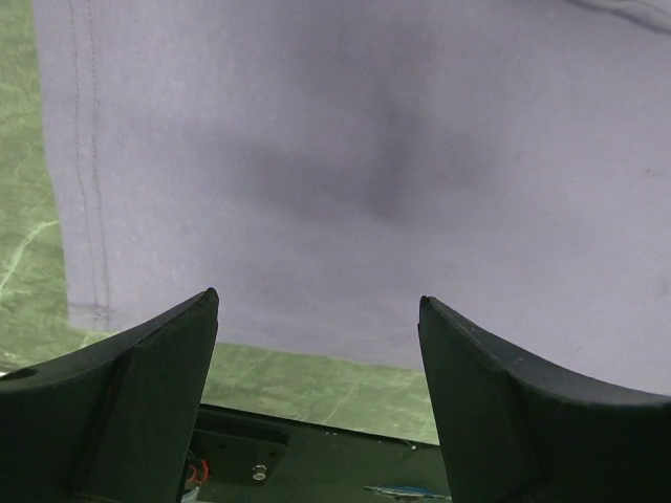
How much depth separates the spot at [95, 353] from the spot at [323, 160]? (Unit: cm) 10.7
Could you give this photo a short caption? A greyish-purple cloth lies on a green marbled surface beyond two black gripper fingers.
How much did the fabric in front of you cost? I can't tell from the photo what the fabric cost.
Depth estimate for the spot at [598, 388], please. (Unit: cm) 7.0
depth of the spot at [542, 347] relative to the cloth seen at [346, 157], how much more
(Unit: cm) 9.2
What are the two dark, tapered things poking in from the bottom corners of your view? They look like the fingers of my gripper.
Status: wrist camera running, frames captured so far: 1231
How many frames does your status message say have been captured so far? The status message says 1231 frames have been captured so far.
